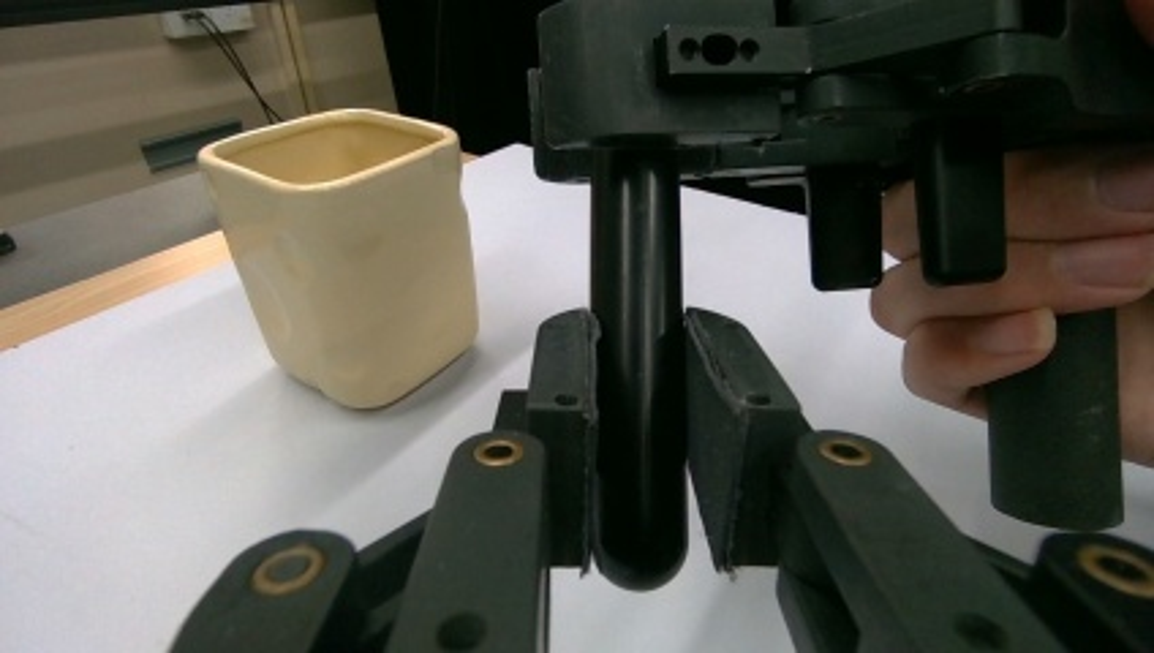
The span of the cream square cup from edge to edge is 4 in.
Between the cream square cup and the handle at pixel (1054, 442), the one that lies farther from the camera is the cream square cup.
